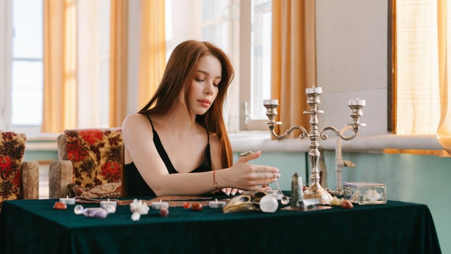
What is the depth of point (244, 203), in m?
1.24
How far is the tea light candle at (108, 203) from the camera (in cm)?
133.8
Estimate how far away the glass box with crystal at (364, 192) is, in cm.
142.0
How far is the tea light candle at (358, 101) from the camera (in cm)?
150.9
